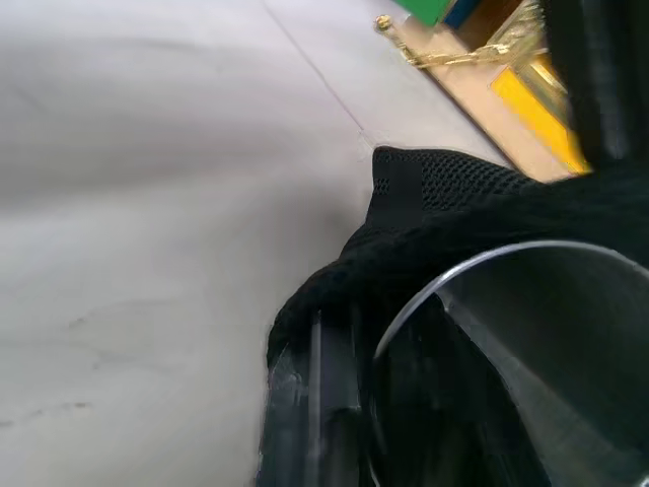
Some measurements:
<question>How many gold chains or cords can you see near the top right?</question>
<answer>There is one gold chain-like strand visible.</answer>
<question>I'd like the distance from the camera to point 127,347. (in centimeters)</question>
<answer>10.4 centimetres</answer>
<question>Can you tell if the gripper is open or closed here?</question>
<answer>No, the gripper's state can't be made out clearly in this view.</answer>
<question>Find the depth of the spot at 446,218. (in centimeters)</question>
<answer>6.0 centimetres</answer>
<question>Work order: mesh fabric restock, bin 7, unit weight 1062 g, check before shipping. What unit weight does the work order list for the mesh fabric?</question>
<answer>1062 g</answer>
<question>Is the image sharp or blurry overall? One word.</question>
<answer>Blurry</answer>
